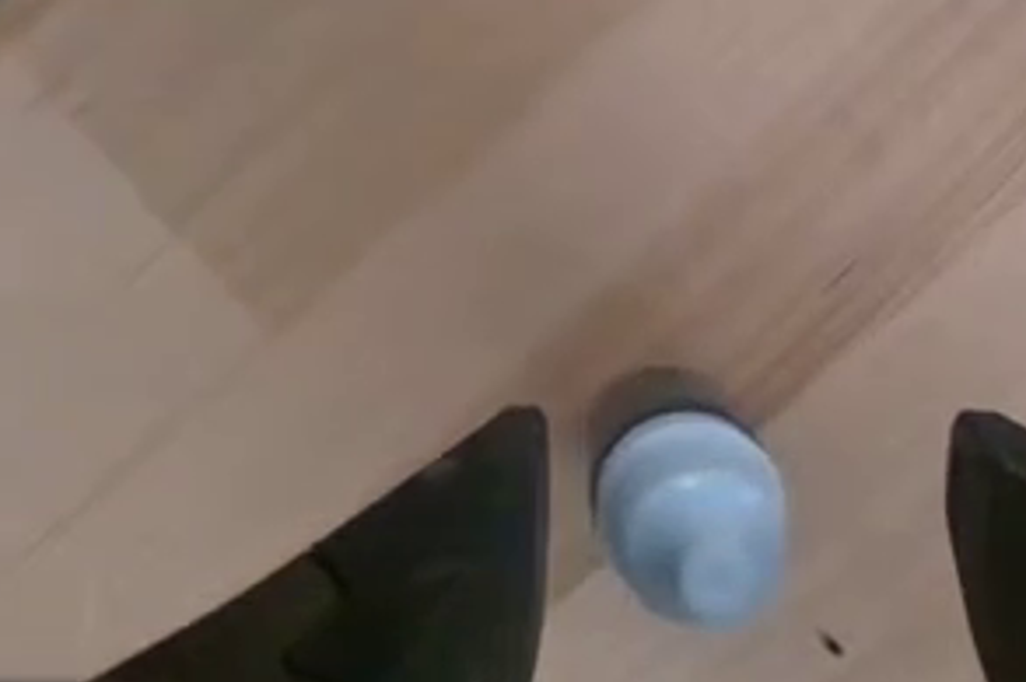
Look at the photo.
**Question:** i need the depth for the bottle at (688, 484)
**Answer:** ~4.2 inches

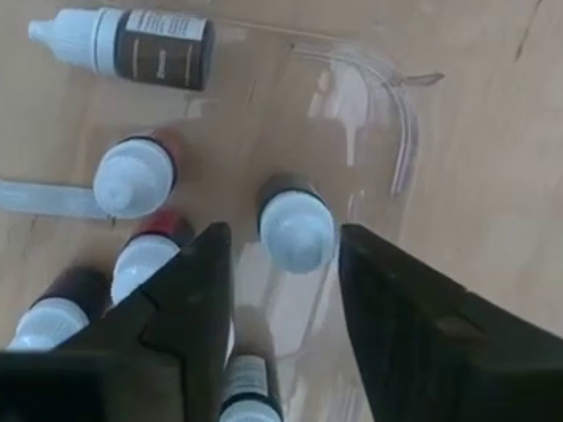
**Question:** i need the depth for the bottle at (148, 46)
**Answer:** ~5.0 inches

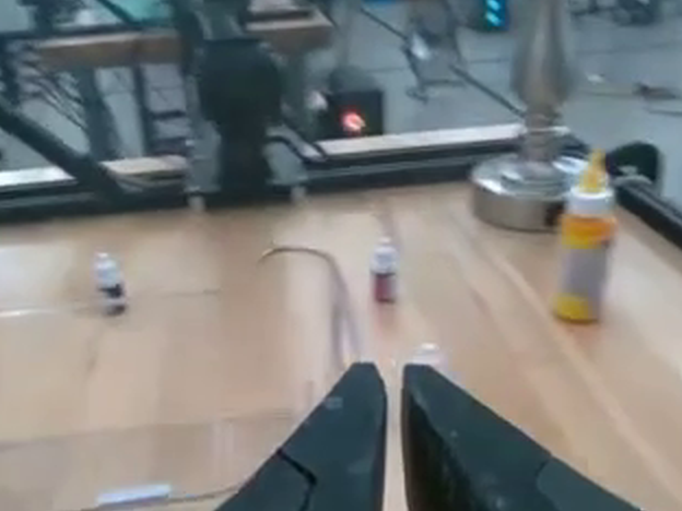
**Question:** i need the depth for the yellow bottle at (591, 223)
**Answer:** ~18.4 inches

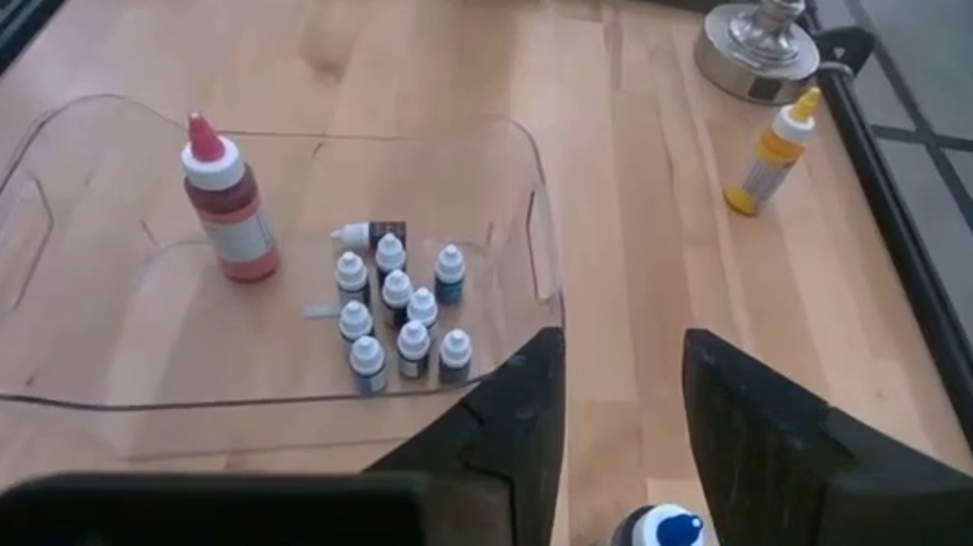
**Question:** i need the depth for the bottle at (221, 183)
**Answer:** ~12.1 inches

